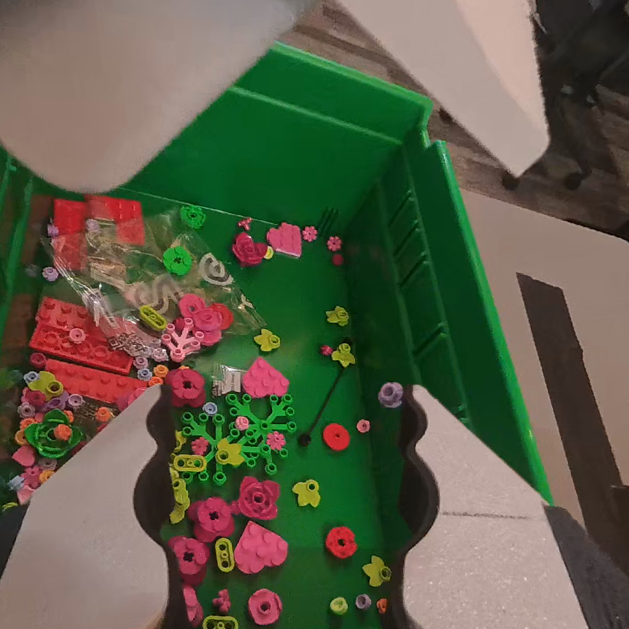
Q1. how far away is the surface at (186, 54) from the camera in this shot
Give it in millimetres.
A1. Depth: 74 mm.

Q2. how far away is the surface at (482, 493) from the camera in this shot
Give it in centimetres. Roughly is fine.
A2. Around 9 cm.

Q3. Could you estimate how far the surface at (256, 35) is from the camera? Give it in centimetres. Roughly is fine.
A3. Depth: 7 cm.

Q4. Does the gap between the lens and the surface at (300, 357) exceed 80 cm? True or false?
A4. False.

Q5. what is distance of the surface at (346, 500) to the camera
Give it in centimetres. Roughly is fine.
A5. About 27 cm from the camera.

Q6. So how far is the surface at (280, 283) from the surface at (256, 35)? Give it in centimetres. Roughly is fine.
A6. It comes to 27 cm.

